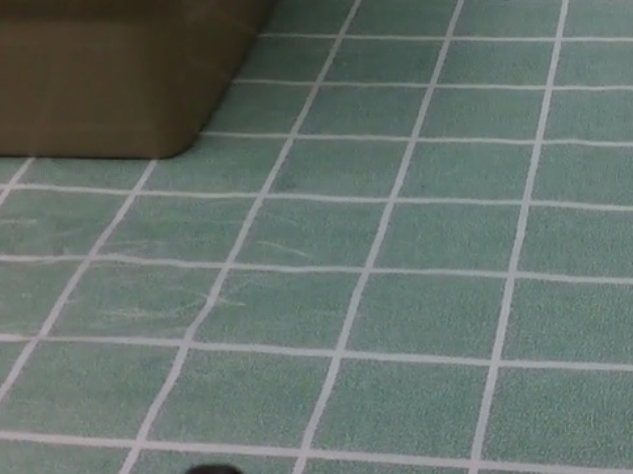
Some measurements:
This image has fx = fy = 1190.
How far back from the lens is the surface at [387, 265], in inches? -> 15.5
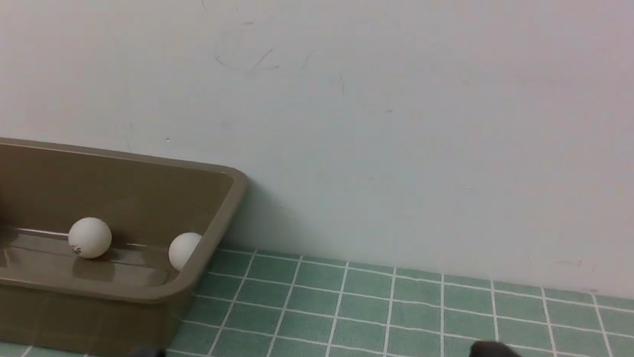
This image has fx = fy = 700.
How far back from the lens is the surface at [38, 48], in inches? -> 25.9
